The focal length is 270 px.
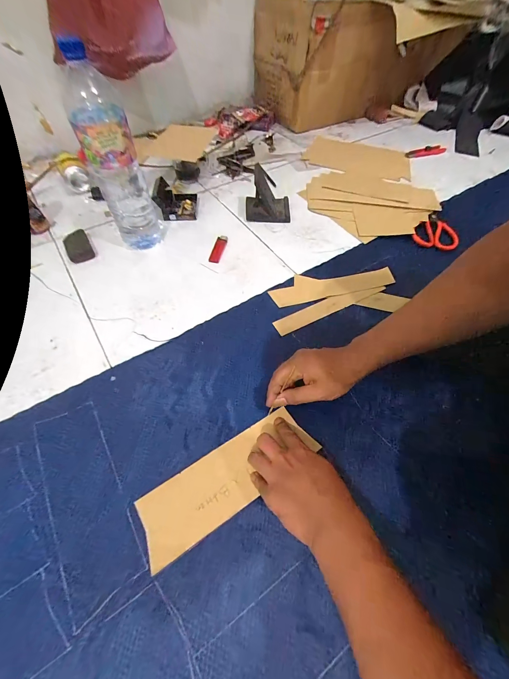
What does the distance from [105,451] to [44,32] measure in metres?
1.03

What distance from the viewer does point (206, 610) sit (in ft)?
0.99

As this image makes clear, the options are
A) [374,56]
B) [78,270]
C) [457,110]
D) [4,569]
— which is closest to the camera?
[4,569]

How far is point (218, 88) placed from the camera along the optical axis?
1034 mm

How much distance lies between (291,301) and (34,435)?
47.0 centimetres

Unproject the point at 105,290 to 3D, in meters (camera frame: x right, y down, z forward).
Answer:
(-0.299, -0.099, 0.547)

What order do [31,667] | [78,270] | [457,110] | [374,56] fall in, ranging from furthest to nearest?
[457,110] > [374,56] > [78,270] > [31,667]

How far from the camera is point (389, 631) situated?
185 millimetres

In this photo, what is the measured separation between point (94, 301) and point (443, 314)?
571 millimetres

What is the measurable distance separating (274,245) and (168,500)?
21.05 inches

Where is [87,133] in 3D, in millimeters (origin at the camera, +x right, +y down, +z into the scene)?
(-260, -320, 424)

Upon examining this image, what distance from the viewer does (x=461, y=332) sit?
1.036ft

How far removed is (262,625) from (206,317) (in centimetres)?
43.2

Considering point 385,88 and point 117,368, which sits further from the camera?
point 385,88

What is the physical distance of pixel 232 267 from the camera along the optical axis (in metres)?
0.59

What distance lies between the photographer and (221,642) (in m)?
0.29

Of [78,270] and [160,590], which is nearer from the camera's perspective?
[160,590]

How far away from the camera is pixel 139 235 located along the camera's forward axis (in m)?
0.60

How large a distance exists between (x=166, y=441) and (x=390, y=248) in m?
0.62

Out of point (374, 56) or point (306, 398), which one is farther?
point (374, 56)

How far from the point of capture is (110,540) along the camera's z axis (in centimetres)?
32.8

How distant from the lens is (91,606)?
0.30 metres

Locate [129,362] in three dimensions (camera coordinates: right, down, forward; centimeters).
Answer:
(-21.1, 3.9, 46.2)
